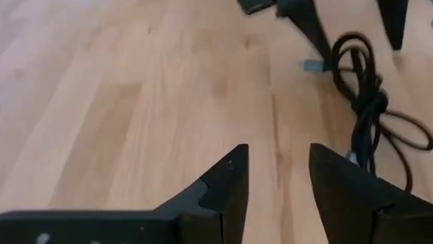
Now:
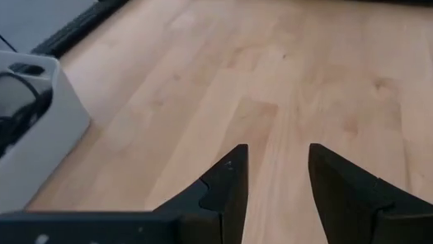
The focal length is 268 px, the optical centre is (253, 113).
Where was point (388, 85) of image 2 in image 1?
[256, 41]
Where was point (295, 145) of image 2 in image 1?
[160, 122]
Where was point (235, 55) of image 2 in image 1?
[93, 36]
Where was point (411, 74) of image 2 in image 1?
[280, 27]
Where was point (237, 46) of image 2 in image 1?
[96, 26]
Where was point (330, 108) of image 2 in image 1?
[198, 75]
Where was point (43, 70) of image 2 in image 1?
out of view
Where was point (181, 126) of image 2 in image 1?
[25, 130]
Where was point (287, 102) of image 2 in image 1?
[152, 78]
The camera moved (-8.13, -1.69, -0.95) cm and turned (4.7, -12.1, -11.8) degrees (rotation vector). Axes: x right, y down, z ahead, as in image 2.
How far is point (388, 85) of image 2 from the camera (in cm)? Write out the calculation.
Same point in image 1: (256, 41)
Lens distortion: small
With the camera's turn undone = (256, 41) rotated by (-4.7, 12.1, 11.8) degrees = (325, 70)
Disparity in x = 325 − 388 = -63 px
Pixels from centre = 325 − 253 = 72 px
Depth = (focal length × move right − pixels from centre × move ahead) ÷ disparity = (268 × (-8.13) − 72 × (-0.95)) ÷ (-63) = (-2178.84 − (-68.4)) ÷ (-63) = -2110.44 ÷ (-63) = 33.5 cm
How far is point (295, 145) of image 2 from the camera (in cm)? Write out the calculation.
Same point in image 1: (160, 122)
Lens distortion: small
With the camera's turn undone = (160, 122) rotated by (-4.7, 12.1, 11.8) degrees = (217, 130)
Disparity in x = 217 − 295 = -78 px
Pixels from centre = 217 − 253 = -36 px
Depth = (focal length × move right − pixels from centre × move ahead) ÷ disparity = (268 × (-8.13) − (-36) × (-0.95)) ÷ (-78) = (-2178.84 − 34.2) ÷ (-78) = -2213.04 ÷ (-78) = 28.4 cm
